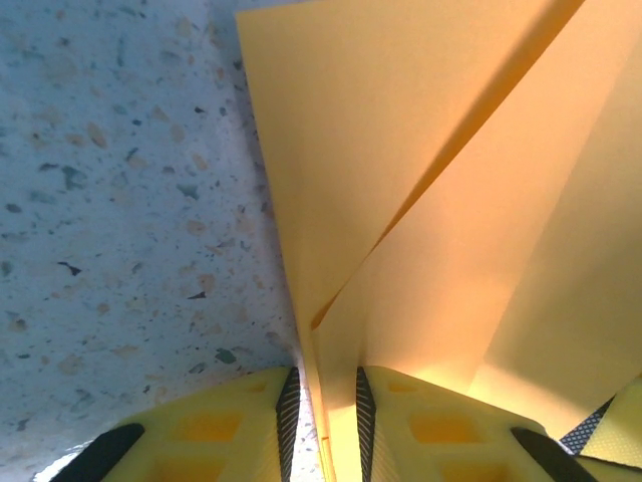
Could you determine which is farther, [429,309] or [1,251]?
[429,309]

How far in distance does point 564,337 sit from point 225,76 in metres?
0.111

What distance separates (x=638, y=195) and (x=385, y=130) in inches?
2.84

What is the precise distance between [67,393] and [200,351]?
2.4 cm

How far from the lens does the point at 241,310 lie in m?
0.080

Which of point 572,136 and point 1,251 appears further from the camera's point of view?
point 572,136

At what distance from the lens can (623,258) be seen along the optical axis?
0.104 metres

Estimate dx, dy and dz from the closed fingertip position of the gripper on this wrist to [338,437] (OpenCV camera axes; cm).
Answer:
(0.3, 1.8, 0.9)

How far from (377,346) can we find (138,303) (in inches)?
2.07

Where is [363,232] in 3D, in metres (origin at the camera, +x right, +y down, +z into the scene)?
(0.009, -0.002, 0.078)

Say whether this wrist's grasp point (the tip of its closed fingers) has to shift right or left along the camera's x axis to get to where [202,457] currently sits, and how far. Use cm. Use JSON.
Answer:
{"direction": "left", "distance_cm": 1.9}

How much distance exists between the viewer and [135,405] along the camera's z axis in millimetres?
78

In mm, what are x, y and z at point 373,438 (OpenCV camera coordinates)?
(9, 35, 68)

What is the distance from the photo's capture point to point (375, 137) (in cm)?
7.1

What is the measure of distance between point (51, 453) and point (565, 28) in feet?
0.420

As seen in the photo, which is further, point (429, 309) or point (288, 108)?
point (429, 309)

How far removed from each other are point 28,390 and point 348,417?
0.227ft

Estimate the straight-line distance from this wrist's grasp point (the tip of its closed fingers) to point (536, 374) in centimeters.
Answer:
6.6

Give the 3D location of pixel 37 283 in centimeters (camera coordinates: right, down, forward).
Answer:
(-4.6, 0.7, 6.3)

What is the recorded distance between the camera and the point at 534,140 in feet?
0.266

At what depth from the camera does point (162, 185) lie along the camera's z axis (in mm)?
65

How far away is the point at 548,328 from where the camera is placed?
0.351 ft

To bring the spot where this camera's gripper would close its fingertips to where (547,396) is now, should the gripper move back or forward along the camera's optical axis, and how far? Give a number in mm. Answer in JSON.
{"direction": "forward", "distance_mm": 27}

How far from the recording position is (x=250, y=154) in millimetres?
68

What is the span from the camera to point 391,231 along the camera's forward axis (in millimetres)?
80
